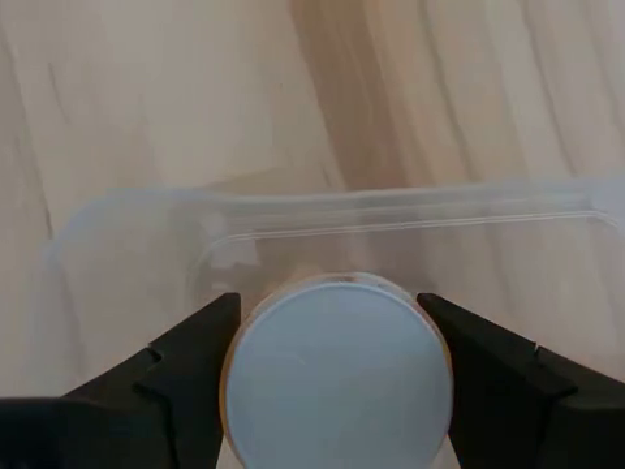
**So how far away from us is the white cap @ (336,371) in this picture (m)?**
0.079 metres.

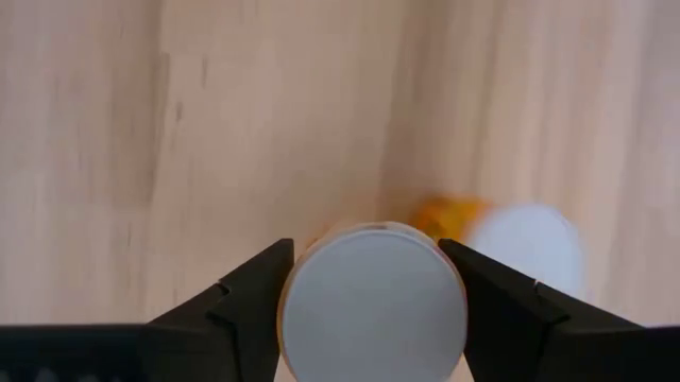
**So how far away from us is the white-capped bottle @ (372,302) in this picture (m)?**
0.078 metres.

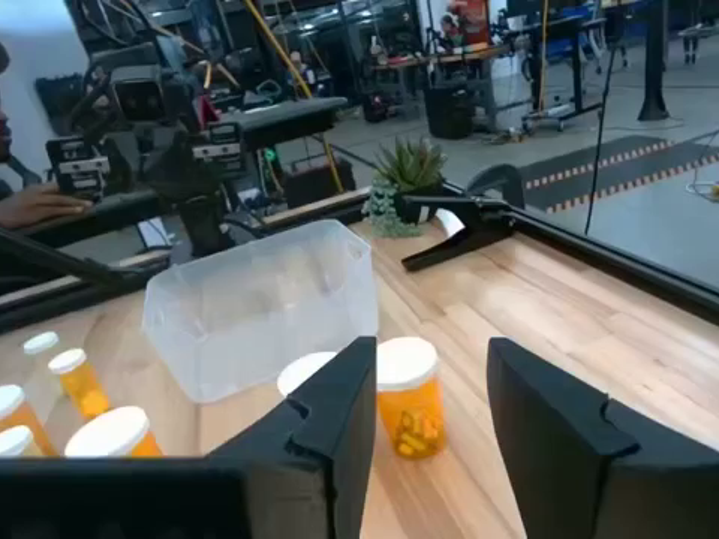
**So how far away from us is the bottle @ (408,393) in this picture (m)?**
0.279 metres.

